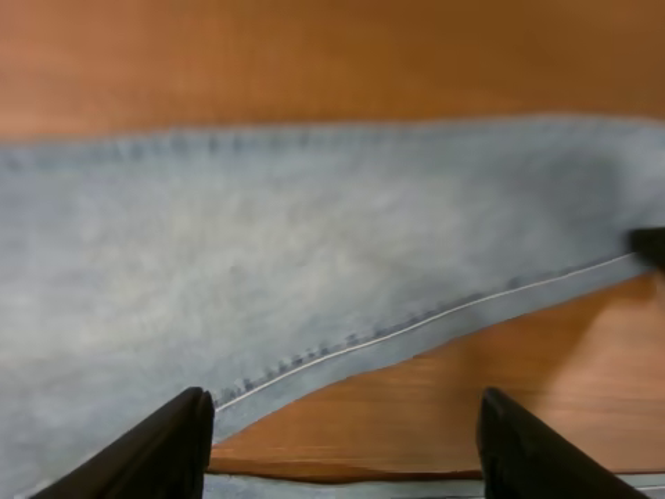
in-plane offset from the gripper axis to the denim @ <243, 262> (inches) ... left 2.8, then down 2.8
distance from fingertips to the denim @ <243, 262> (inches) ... 9.0
